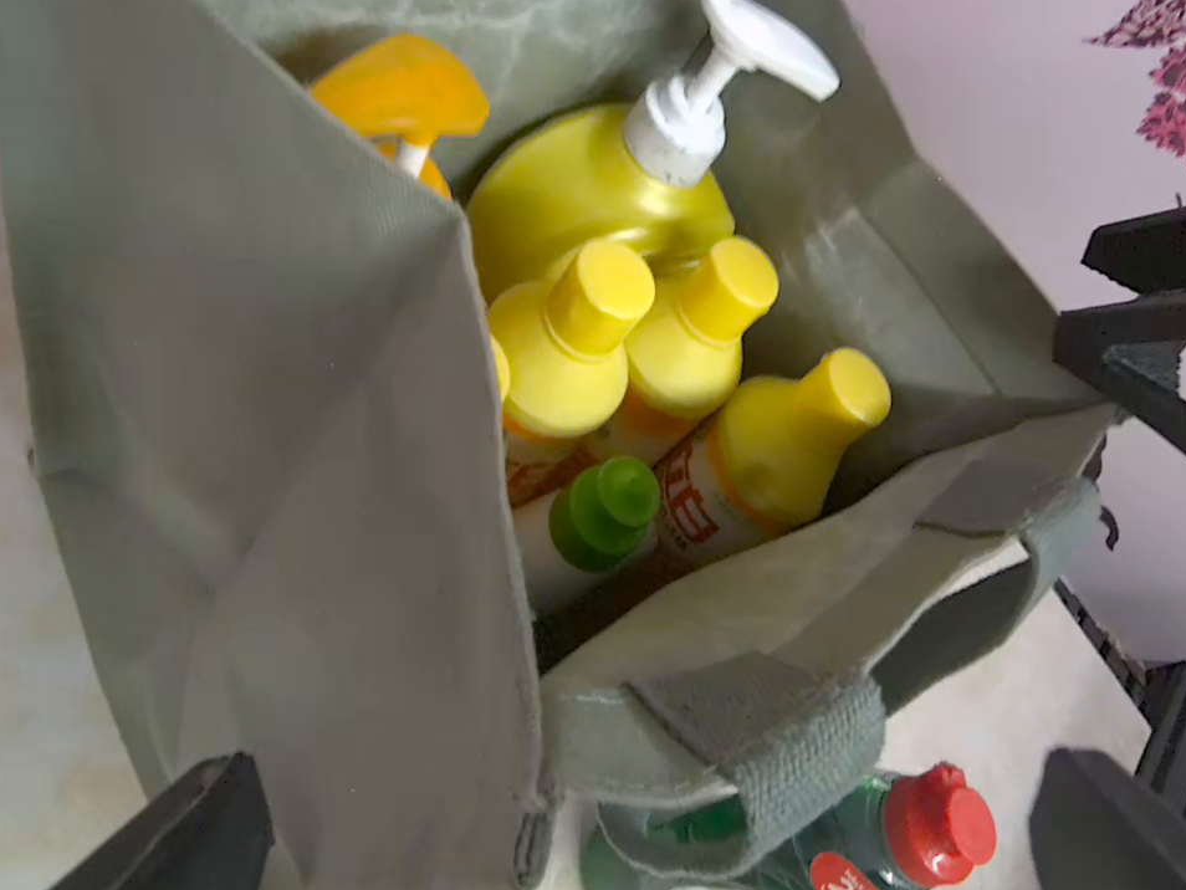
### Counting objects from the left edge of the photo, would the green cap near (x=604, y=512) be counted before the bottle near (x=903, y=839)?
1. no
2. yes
2

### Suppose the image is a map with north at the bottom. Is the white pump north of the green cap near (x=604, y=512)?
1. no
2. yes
1

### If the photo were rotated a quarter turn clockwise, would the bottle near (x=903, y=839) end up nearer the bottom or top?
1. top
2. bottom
2

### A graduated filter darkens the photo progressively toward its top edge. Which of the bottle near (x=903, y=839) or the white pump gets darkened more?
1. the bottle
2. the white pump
2

